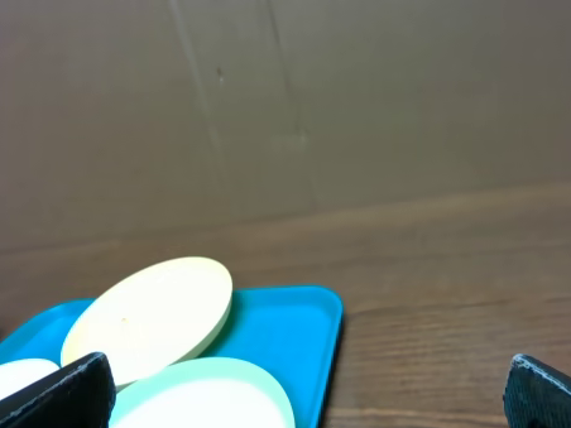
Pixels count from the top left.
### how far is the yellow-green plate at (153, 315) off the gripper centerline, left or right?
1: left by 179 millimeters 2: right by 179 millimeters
1

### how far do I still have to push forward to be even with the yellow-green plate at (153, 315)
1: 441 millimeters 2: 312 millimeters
2

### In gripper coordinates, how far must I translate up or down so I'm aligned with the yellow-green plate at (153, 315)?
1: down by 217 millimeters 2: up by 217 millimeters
1

